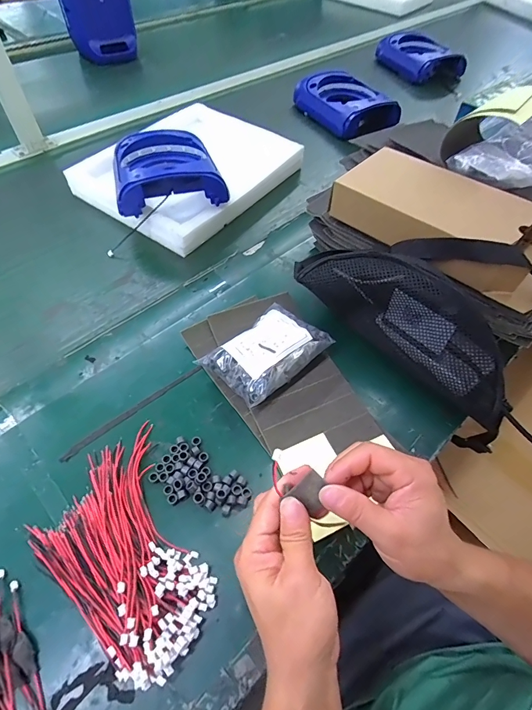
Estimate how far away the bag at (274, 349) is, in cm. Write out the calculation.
Edges: (197, 362), (333, 341)
True size ≈ 17.0 cm
Apparent size = sqrt((333 - 197)^2 + (362 - 341)^2) = 138 px
Focal length ≈ 370 px
Distance = focal length * true size / apparent size = 370 * 17.0 / 138 = 45.6 cm
